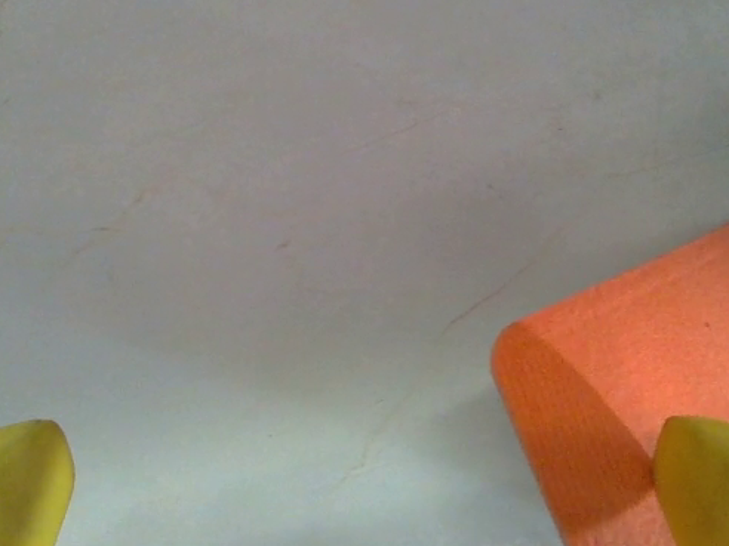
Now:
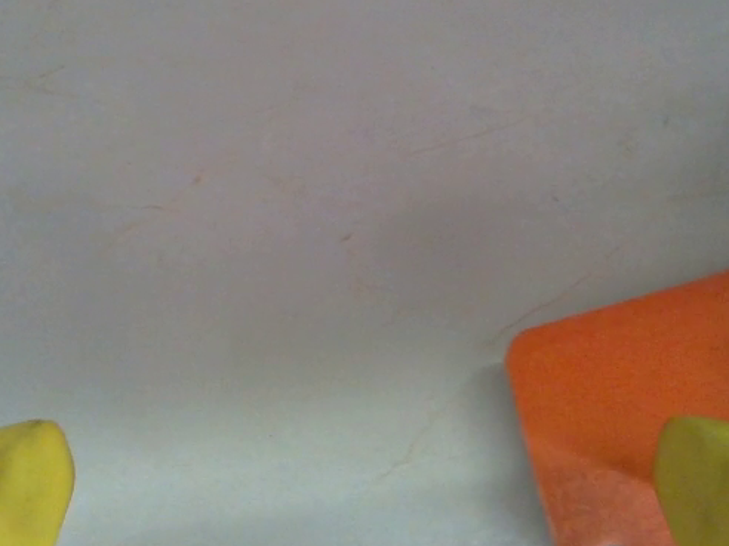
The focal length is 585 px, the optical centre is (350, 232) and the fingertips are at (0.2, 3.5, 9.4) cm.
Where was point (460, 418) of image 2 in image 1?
[414, 417]
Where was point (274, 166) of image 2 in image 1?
[210, 178]
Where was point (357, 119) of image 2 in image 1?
[285, 124]
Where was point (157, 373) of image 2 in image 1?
[122, 387]
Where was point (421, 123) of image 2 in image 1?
[348, 122]
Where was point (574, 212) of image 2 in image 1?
[512, 198]
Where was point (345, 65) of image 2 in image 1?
[269, 72]
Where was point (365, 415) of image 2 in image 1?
[318, 419]
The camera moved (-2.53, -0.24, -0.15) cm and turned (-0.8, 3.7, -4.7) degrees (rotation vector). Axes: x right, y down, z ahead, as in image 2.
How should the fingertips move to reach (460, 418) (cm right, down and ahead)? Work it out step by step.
Match in image 1: (414, 417)
Lens distortion: small
Without the rotation = (414, 417) rotated by (0.8, -3.7, 4.7) degrees = (361, 410)
Parallax in x = 361 - 460 = -99 px
Pixels from centre = 361 - 350 = 11 px
Depth = (focal length * move right - pixels from centre * move ahead) / parallax = (585 * (-2.53) - 11 * (-0.15)) / (-99) = (-1480.05 - (-1.65)) / (-99) = -1478.4 / (-99) = 14.9 cm
Right of the camera = (x - centre x) * depth / focal length = (460 - 350) * 14.9 / 585 = 2.8 cm
Down from the camera = (y - centre y) * depth / focal length = (418 - 232) * 14.9 / 585 = 4.7 cm
Offset = (right, down, depth) - fingertips = (2.8, 4.7, 14.9) - (0.2, 3.5, 9.4) = (2.6, 1.2, 5.5) cm
Between the fingers? no
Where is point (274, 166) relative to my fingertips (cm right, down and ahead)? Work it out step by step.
Match in image 1: (210, 178)
Lens distortion: small
Without the rotation = (210, 178) rotated by (0.8, -3.7, 4.7) degrees = (175, 156)
Parallax in x = 175 - 274 = -99 px
Pixels from centre = 175 - 350 = -175 px
Depth = (focal length * move right - pixels from centre * move ahead) / parallax = (585 * (-2.53) - (-175) * (-0.15)) / (-99) = (-1480.05 - 26.25) / (-99) = -1506.3 / (-99) = 15.2 cm
Right of the camera = (x - centre x) * depth / focal length = (274 - 350) * 15.2 / 585 = -2.0 cm
Down from the camera = (y - centre y) * depth / focal length = (166 - 232) * 15.2 / 585 = -1.7 cm
Offset = (right, down, depth) - fingertips = (-2.0, -1.7, 15.2) - (0.2, 3.5, 9.4) = (-2.2, -5.2, 5.8) cm
Between the fingers? no
